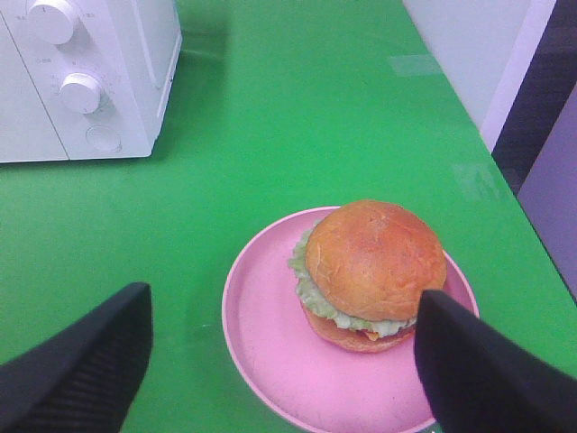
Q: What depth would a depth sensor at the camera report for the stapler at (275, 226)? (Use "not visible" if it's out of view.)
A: not visible
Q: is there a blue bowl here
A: no
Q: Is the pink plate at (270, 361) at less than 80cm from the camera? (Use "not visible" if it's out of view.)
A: yes
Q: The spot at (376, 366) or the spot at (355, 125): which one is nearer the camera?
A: the spot at (376, 366)
